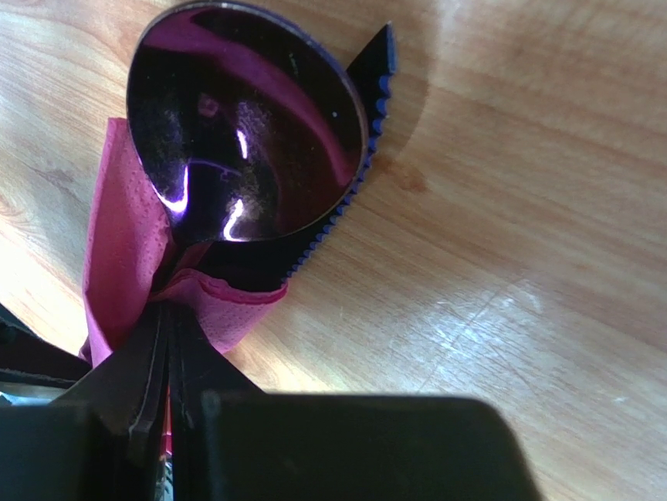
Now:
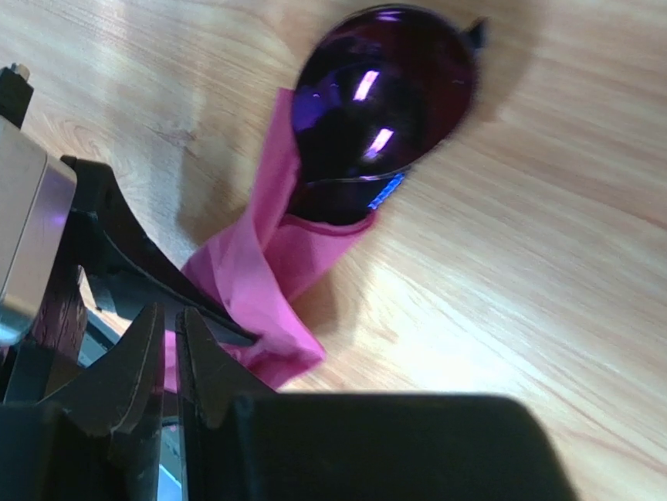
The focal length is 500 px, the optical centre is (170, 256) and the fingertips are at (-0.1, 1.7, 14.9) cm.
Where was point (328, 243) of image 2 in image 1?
[237, 310]
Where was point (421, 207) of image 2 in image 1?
[339, 288]
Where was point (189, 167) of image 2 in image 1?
[76, 210]
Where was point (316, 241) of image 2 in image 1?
[221, 306]
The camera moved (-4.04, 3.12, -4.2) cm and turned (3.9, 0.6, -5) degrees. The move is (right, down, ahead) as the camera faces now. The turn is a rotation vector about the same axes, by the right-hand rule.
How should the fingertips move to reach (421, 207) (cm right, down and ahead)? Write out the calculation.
Match in image 1: (339, 288)
Lens distortion: small
Corrected for the turn = (339, 288) rotated by (-3.9, -0.6, 5) degrees = (330, 337)
Disparity in y = 337 − 207 = 130 px
Pixels from centre = 337 − 256 = 81 px
Depth = (focal length × move down − pixels from centre × move ahead) ÷ disparity = (500 × 3.12 − 81 × (-4.2)) ÷ 130 = (1560 − (-340.2)) ÷ 130 = 1900.2 ÷ 130 = 14.6 cm
Right of the camera = (x − centre x) × depth ÷ focal length = (421 − 170) × 14.6 ÷ 500 = 7.3 cm
Down from the camera = (y − centre y) × depth ÷ focal length = (207 − 256) × 14.6 ÷ 500 = -1.4 cm
From the fingertips = (right, down, depth) − fingertips = (7.3, -1.4, 14.6) − (-0.1, 1.7, 14.9) = (7.4, -3.1, -0.3) cm
Between the fingers? no
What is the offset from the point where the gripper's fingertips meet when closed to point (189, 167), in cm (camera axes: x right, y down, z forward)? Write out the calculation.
Match in image 1: (76, 210)
Lens distortion: small
Corrected for the turn = (76, 210) rotated by (-3.9, -0.6, 5) degrees = (74, 236)
Disparity in x = 74 − 189 = -115 px
Pixels from centre = 74 − 170 = -96 px
Depth = (focal length × move right − pixels from centre × move ahead) ÷ disparity = (500 × (-4.04) − (-96) × (-4.2)) ÷ (-115) = (-2020 − 403.2) ÷ (-115) = -2423.2 ÷ (-115) = 21.1 cm
Right of the camera = (x − centre x) × depth ÷ focal length = (189 − 170) × 21.1 ÷ 500 = 0.8 cm
Down from the camera = (y − centre y) × depth ÷ focal length = (167 − 256) × 21.1 ÷ 500 = -3.8 cm
From the fingertips = (right, down, depth) − fingertips = (0.8, -3.8, 21.1) − (-0.1, 1.7, 14.9) = (0.9, -5.5, 6.2) cm
Between the fingers? no
